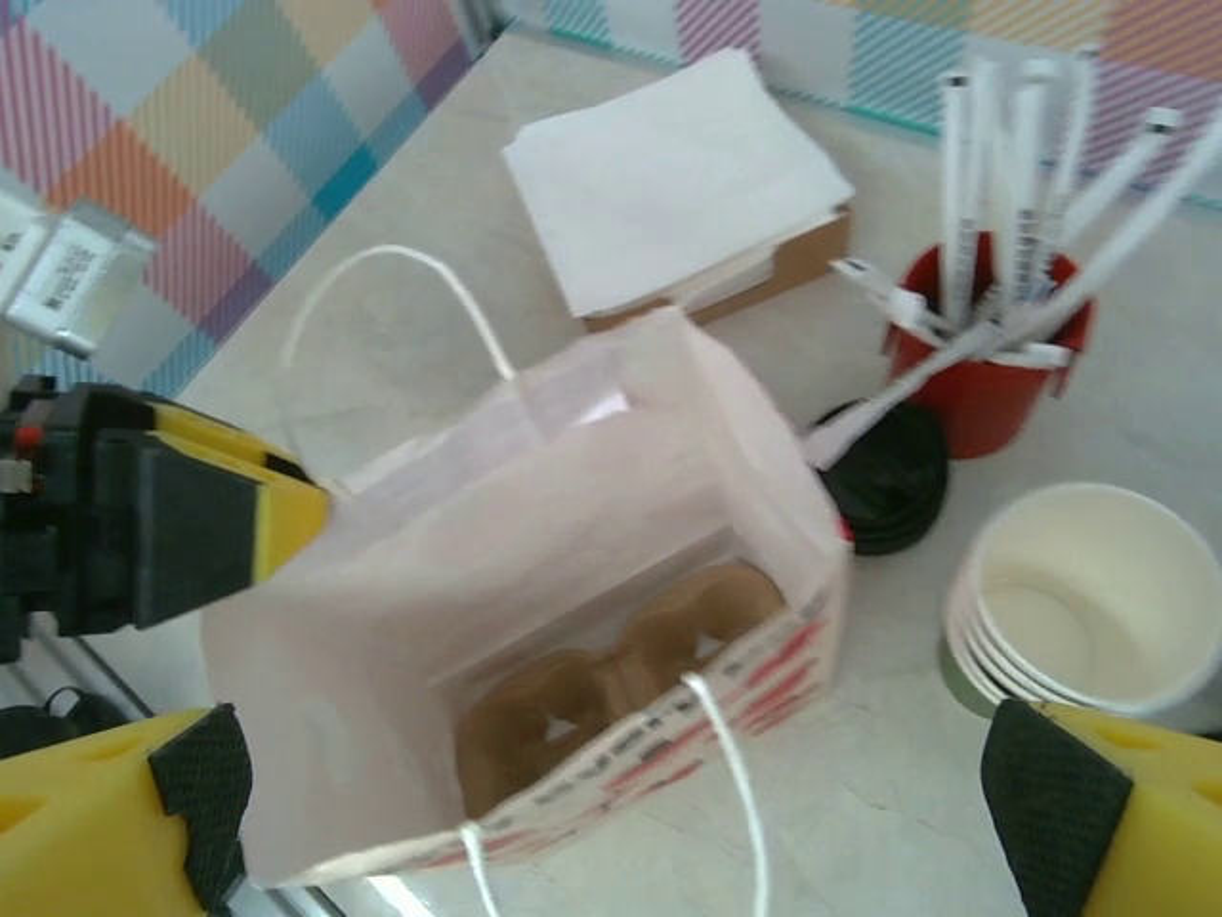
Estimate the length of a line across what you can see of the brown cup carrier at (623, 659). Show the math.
Actual span ~ 21.2 cm
Edge pixels: (459, 772), (755, 569)
Span in pixels = sqrt((755 - 459)**2 + (772 - 569)**2) = 359 px
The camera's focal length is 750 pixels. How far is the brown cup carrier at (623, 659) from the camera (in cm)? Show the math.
Depth = focal length * actual span / span in pixels = 750 * 21.2 / 359 = 44.3 cm
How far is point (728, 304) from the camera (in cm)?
57.0
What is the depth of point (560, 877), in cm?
44.3
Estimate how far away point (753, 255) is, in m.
0.537
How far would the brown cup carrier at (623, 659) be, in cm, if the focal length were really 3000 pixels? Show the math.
Depth = focal length * actual span / span in pixels = 3000 * 21.2 / 359 = 177.2 cm
